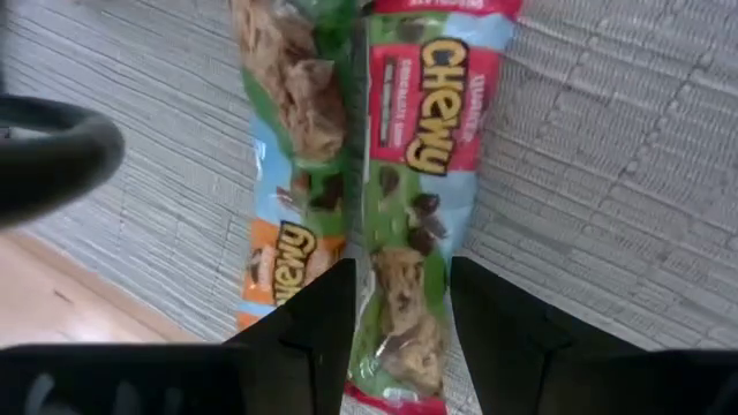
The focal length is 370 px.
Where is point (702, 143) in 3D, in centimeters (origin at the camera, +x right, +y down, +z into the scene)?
(8.7, -1.8, 9.7)

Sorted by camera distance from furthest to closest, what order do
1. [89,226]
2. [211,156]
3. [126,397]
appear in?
[89,226]
[211,156]
[126,397]

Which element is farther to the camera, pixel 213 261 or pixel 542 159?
pixel 213 261

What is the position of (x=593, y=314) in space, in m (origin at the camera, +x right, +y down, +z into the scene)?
(0.069, 0.032, 0.116)

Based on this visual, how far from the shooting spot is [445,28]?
91 mm

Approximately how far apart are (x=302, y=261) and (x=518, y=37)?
93 millimetres

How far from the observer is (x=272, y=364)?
0.145 ft

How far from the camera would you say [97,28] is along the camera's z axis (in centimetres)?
15.4

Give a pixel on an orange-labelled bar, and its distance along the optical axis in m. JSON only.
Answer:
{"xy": [286, 173], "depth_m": 0.116}

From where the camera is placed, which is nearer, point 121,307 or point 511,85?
point 511,85

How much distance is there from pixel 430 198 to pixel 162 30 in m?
0.125

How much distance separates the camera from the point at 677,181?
10.1 cm

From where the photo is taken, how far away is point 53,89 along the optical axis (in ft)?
0.561

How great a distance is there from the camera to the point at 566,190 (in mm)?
110

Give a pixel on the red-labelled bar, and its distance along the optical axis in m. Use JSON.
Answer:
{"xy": [403, 287], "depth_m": 0.110}

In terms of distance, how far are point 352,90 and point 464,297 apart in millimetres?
68

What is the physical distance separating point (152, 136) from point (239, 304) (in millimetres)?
81

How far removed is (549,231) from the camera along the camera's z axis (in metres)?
0.114

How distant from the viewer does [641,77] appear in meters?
0.098
